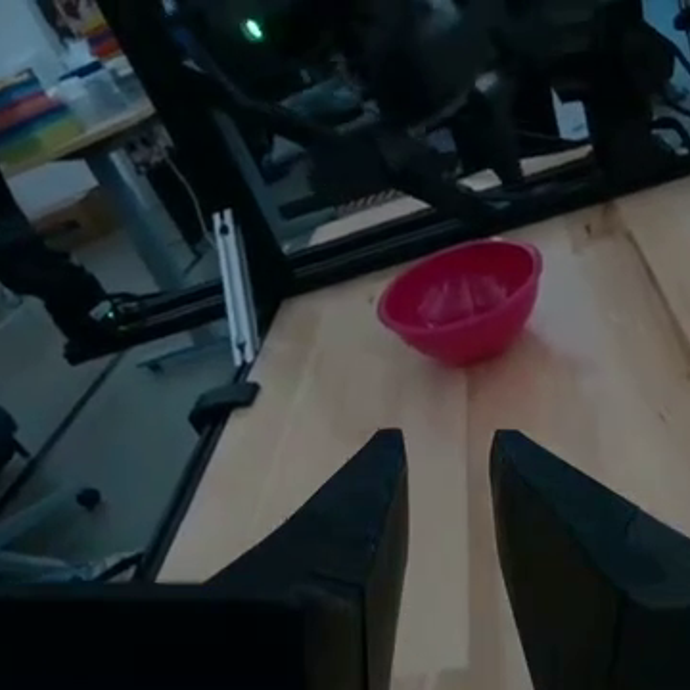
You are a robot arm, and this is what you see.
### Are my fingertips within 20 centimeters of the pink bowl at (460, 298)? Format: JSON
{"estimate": false}

